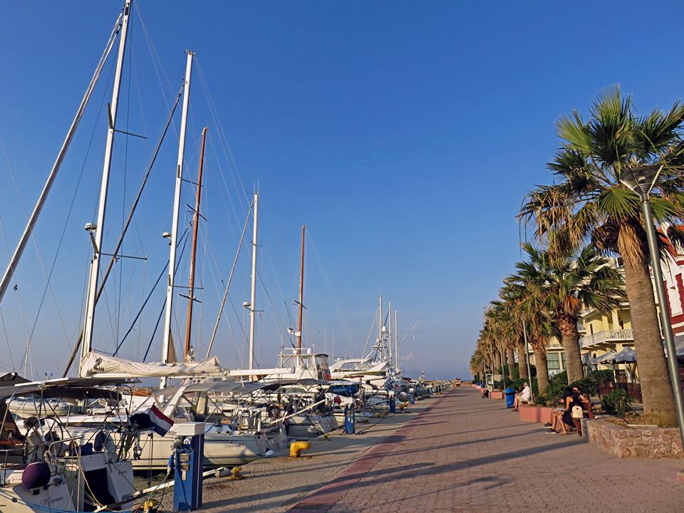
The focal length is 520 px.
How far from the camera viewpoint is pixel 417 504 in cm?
892

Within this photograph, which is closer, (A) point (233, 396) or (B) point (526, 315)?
(A) point (233, 396)

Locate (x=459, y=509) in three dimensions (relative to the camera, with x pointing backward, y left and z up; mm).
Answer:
(-8508, -1911, -4131)

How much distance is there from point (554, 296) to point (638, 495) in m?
16.1

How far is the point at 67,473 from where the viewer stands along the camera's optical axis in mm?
9578

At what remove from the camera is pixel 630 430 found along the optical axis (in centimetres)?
1249

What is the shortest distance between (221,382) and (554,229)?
36.7 feet

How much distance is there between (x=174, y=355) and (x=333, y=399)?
1096cm

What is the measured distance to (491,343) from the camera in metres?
67.5

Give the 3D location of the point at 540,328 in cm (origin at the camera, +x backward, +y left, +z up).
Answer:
(-2841, -1081, -390)

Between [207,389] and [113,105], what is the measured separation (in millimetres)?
11920

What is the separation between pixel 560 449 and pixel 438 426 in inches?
382

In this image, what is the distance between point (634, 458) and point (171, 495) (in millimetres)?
10708

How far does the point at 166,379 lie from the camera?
20656 millimetres

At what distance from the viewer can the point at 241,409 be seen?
733 inches

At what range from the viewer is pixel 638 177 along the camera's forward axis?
956 cm

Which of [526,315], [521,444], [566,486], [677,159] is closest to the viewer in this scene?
[566,486]

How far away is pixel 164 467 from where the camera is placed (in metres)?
14.9

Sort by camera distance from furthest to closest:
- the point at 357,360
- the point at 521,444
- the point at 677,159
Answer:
the point at 357,360
the point at 521,444
the point at 677,159

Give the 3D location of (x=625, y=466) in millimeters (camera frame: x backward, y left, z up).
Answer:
(-11453, -6234, -4607)

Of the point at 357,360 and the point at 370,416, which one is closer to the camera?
the point at 370,416

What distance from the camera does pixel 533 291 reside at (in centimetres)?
2517

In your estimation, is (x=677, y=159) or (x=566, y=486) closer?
(x=566, y=486)
